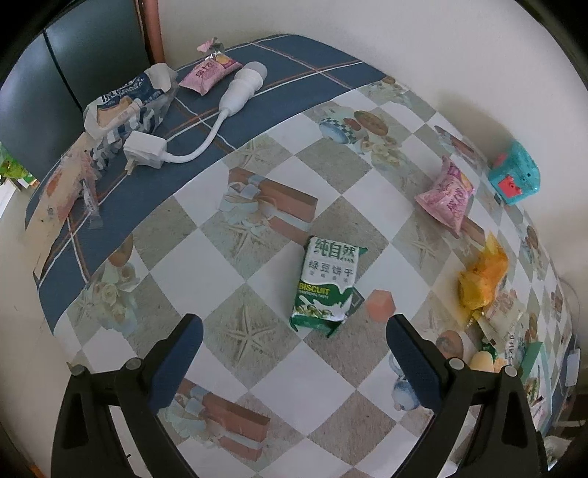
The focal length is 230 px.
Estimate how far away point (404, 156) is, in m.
0.25
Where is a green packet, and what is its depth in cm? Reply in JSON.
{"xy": [327, 298], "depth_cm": 16.0}
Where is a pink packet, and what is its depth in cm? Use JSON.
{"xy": [445, 199], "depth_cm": 19.4}
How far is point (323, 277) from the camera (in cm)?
16.5
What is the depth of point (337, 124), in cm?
24.9
